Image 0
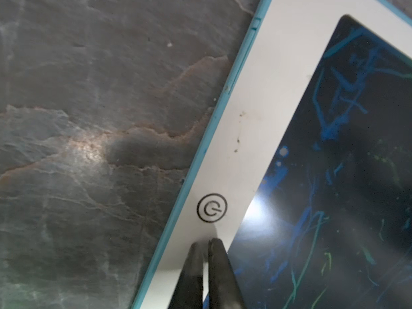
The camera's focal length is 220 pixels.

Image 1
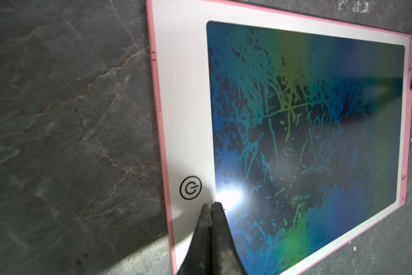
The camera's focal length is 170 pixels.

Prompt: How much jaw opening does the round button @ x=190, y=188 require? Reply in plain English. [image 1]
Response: To fit around the round button @ x=190, y=188, the fingers should spread 12 millimetres.

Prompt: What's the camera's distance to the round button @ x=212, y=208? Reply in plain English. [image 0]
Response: The distance from the camera to the round button @ x=212, y=208 is 94 millimetres.

